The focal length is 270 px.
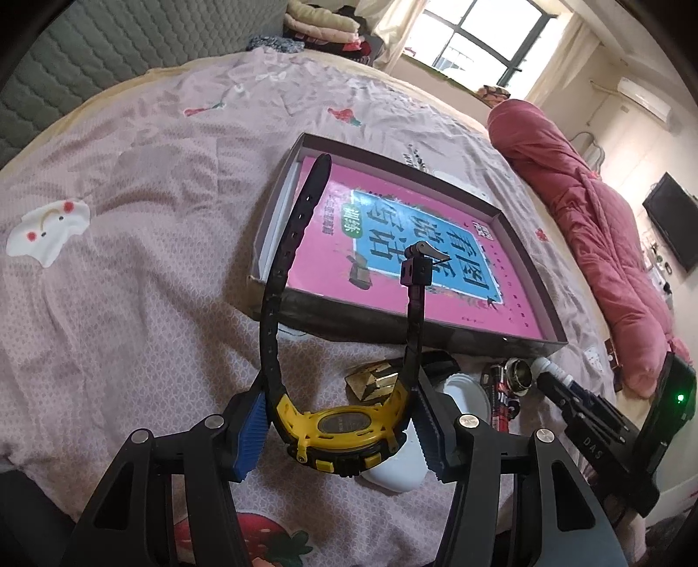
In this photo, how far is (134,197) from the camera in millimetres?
167

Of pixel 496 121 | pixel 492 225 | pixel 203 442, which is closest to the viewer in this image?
pixel 203 442

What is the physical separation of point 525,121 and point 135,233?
3.865 feet

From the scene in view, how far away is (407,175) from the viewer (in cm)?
31.0

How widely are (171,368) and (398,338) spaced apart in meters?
0.14

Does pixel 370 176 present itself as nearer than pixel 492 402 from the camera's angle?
No

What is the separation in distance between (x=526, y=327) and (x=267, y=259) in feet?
0.87

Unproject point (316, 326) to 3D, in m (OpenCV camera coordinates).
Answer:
(-0.016, 0.017, 0.157)

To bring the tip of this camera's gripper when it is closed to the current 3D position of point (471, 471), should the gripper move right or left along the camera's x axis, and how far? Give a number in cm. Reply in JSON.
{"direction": "right", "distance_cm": 3.3}

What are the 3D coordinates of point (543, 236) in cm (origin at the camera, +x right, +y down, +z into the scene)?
(43.5, -13.5, 45.8)

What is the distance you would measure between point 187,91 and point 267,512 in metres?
0.55

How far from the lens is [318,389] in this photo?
146 millimetres

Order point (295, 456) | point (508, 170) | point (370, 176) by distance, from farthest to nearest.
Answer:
point (508, 170) → point (370, 176) → point (295, 456)

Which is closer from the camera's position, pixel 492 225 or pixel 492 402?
pixel 492 402

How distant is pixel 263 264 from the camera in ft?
0.55

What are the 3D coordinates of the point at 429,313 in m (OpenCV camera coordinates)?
(0.066, 0.012, 0.204)

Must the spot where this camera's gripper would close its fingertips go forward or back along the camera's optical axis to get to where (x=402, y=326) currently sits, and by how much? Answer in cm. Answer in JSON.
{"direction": "forward", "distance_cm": 2.9}

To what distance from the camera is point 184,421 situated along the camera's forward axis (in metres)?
0.11

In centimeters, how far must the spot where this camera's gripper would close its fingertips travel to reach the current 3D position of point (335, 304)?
3.4

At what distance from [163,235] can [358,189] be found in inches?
7.92

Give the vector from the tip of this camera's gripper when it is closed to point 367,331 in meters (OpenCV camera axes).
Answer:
(0.014, -0.015, 0.031)

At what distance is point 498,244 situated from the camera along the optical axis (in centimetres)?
32.9

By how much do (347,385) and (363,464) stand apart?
6.9 cm

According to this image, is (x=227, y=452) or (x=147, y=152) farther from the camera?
(x=147, y=152)

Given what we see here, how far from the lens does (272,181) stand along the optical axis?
234 millimetres

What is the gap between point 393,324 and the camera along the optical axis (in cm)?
15.8

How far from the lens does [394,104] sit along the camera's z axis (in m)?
0.59
